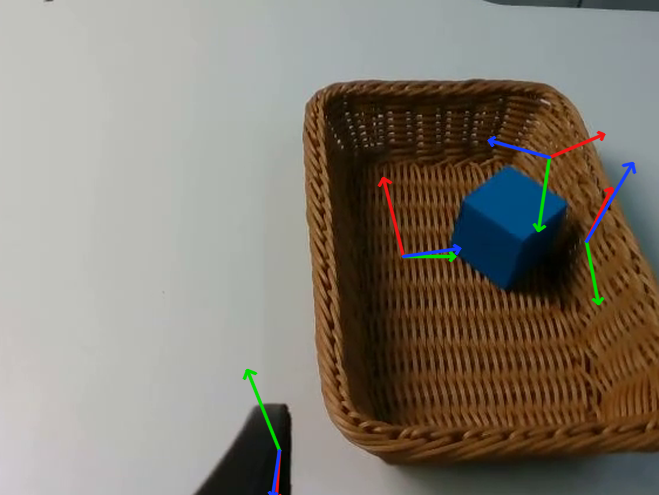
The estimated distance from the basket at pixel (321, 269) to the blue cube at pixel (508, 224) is 4.9 inches.
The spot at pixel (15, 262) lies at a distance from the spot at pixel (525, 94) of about 15.2 inches.
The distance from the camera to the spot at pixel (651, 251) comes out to 20.9 inches.
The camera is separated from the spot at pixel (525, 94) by 21.4 inches.
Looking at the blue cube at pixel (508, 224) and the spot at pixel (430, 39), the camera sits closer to the blue cube at pixel (508, 224).
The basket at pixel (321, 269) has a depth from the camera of 16.6 inches.
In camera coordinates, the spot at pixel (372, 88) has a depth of 21.1 inches.
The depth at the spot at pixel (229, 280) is 19.5 inches.
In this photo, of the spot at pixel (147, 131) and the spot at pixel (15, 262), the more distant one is the spot at pixel (147, 131).
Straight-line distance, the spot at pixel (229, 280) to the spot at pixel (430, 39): 13.7 inches.
